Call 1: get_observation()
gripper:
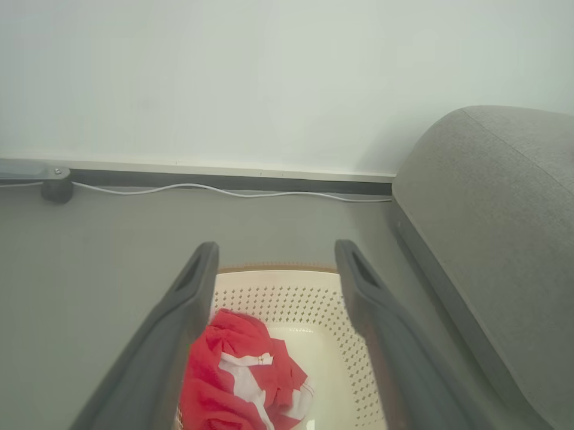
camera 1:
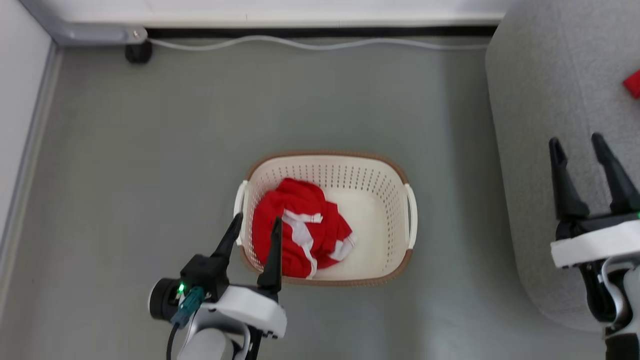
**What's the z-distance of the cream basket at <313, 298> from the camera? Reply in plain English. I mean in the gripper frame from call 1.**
Approximately 19.6 inches.

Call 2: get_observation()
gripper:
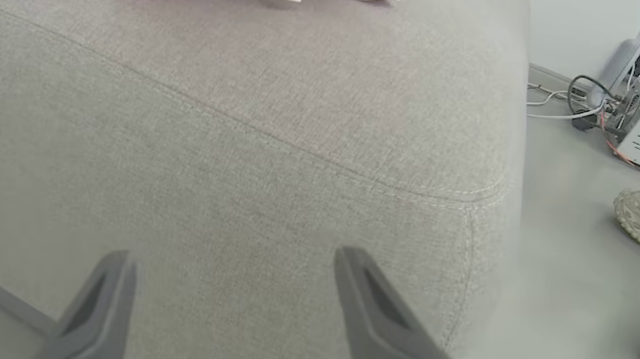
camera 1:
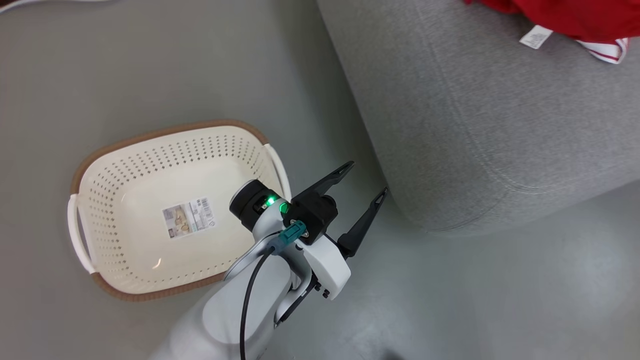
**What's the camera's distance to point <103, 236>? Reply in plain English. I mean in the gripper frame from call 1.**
Somewhere near 24.4 inches.

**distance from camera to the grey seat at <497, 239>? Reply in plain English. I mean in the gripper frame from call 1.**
Close to 17.7 inches.

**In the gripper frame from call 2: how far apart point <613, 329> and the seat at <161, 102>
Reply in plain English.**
That's roughly 30.9 inches.

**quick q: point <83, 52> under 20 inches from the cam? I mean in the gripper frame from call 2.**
Yes.

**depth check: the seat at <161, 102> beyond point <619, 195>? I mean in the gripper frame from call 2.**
No.

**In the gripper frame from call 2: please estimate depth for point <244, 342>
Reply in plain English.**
Its depth is about 12.1 inches.

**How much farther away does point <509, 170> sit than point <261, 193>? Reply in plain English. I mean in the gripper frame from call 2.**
2.3 inches, approximately.

